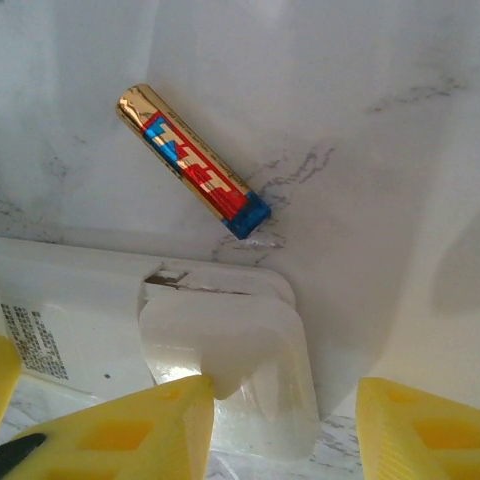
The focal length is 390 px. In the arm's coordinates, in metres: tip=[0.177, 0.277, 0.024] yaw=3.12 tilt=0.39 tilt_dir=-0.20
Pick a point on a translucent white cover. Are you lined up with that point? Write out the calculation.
Translucent white cover: at (263, 389)
Going straight down, the gripper lands at: (285, 395)
Gap right in the image ≈ -0.004 m
Gap up in the image ≈ 0.003 m
Image right, in the arm's axes = (cos(yaw), sin(yaw)) = (cos(3.12), sin(3.12)) = (-1.000, 0.022)
Image up, in the arm's axes = (-sin(yaw), cos(yaw)) = (-0.022, -1.000)
Move = gap right * image right + gap up * image up = -0.004 * (-1.000, 0.022) + 0.003 * (-0.022, -1.000) = (0.004, -0.003) m
Goal = tip + move = (0.177, 0.277) + (0.004, -0.003) = (0.181, 0.274) m
Length of the move = sqrt(0.004^2 + (-0.003)^2) = 0.005 m
Lined up (within 0.02 m)? 0.005 < 0.02, so yes
